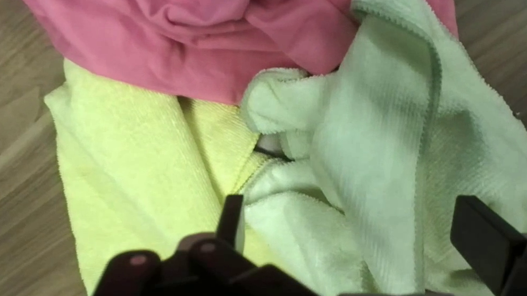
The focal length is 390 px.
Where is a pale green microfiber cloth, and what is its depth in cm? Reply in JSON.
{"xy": [406, 137], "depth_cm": 20.3}
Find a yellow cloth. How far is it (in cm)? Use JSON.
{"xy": [158, 155], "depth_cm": 23.4}
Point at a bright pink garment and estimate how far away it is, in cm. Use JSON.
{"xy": [174, 26], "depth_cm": 20.9}
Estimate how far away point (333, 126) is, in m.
0.211
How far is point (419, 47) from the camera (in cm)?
19.2
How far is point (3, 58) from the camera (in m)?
0.276
